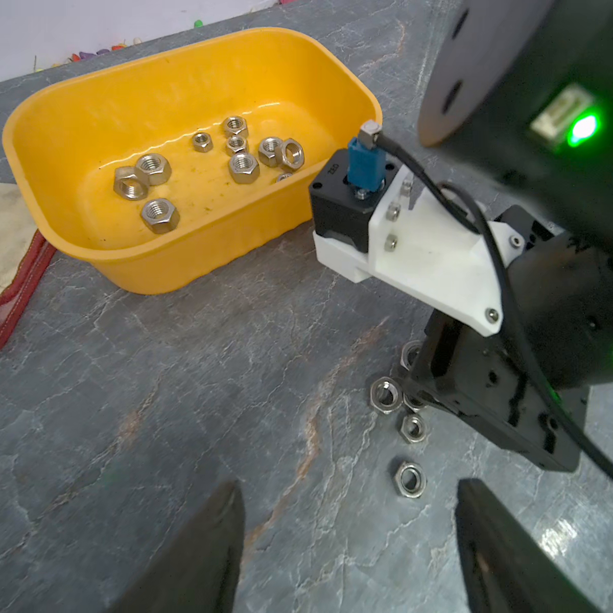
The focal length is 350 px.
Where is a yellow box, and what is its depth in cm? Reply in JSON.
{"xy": [125, 111], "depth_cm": 28.3}
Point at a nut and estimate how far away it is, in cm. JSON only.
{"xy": [244, 167], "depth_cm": 31.3}
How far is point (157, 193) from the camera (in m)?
0.29
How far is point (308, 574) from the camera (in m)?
0.19
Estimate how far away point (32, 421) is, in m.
0.21
